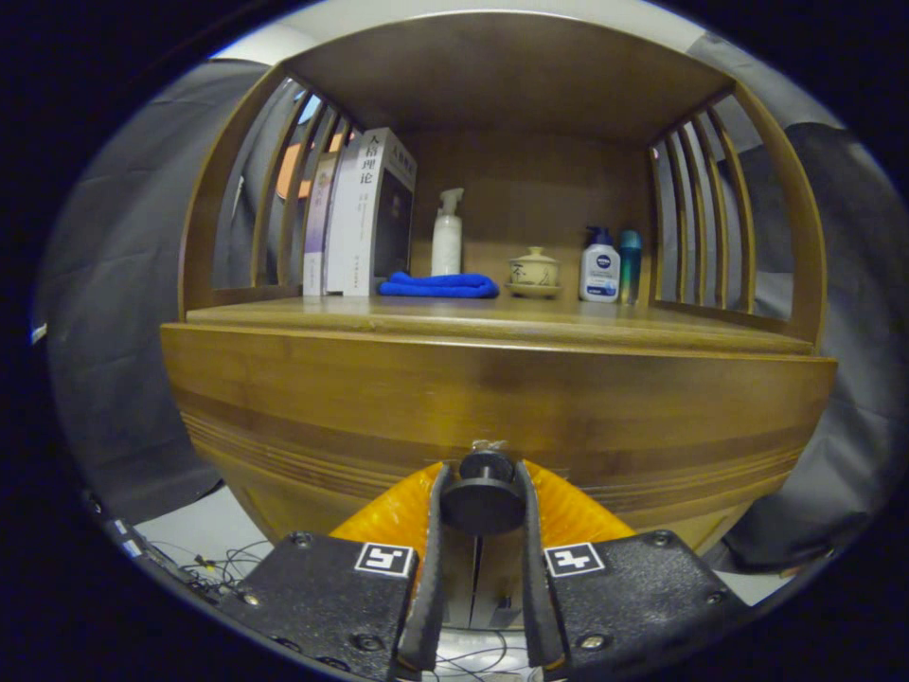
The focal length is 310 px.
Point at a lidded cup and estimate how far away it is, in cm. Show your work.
Location: (533, 272)
Edges: (509, 272), (559, 272)
Size in pixels = 559 - 509 = 50 px
Real size ≈ 6.8 cm
Depth = focal length * real size / size in pixels = 310 * 6.8 / 50 = 42.2 cm
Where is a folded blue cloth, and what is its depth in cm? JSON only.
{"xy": [438, 285], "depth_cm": 35.0}
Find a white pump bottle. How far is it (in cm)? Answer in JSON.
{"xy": [447, 232], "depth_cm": 42.1}
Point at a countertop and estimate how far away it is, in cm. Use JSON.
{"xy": [490, 327], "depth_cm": 15.9}
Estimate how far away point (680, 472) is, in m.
0.156
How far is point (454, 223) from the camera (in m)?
0.421
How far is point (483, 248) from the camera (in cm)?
47.3
